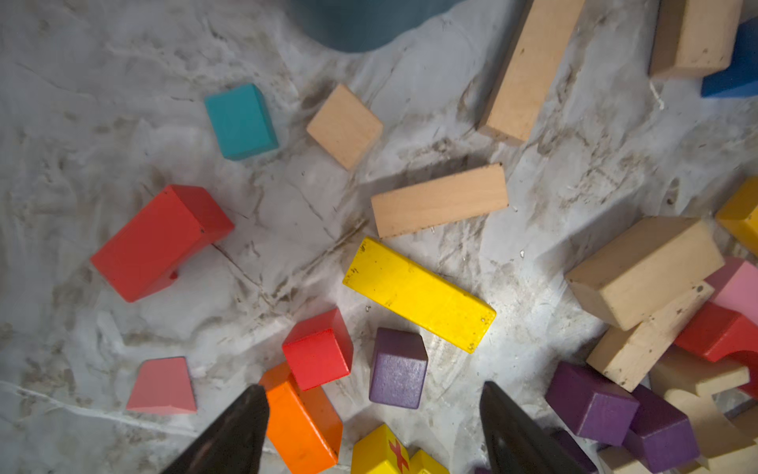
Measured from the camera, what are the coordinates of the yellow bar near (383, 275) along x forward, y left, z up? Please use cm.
(15.3, -0.5, -1.7)
